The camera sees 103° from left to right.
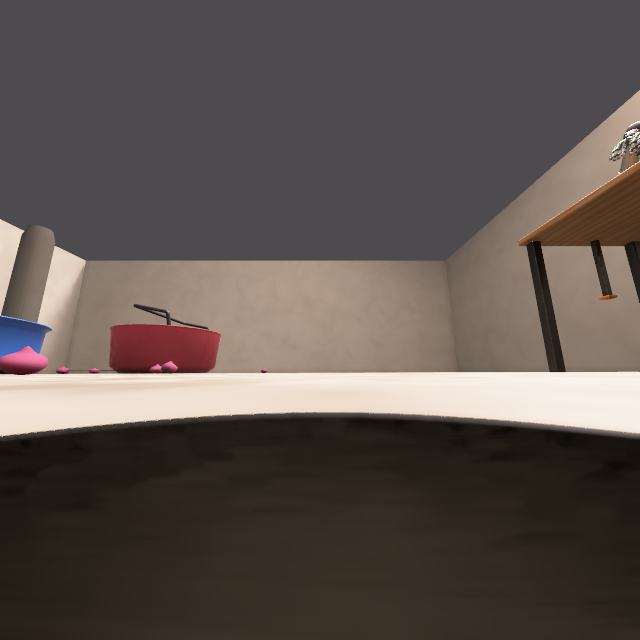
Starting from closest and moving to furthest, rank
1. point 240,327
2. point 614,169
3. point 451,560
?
point 451,560 → point 614,169 → point 240,327

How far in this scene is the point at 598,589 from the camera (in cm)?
6.3

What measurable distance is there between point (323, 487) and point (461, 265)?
5192 millimetres

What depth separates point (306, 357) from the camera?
4687mm

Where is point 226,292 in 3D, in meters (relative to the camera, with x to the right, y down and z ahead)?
(-1.819, -0.535, 4.930)

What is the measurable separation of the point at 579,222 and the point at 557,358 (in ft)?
2.350

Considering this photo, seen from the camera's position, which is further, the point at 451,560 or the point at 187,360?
the point at 187,360

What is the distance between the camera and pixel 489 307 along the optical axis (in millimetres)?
3794

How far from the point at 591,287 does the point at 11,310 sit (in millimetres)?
6489

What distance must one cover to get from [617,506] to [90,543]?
19.3 cm

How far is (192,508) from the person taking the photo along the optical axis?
0.101 metres

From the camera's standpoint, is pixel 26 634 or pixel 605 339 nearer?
pixel 26 634

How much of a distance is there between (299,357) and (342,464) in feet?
15.074

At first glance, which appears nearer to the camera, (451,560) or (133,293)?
(451,560)

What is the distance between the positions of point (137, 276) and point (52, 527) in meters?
6.084

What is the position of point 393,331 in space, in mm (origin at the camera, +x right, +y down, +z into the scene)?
(1392, 218, 4799)

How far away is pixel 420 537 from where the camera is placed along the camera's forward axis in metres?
0.083

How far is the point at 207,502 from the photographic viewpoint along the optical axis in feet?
0.347

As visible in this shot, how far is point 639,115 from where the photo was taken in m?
2.022

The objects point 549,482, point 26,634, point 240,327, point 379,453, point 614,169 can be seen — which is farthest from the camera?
point 240,327

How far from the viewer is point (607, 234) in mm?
1430

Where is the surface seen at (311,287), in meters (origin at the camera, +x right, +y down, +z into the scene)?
(-0.167, -0.637, 4.964)

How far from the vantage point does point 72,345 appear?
4.698 metres
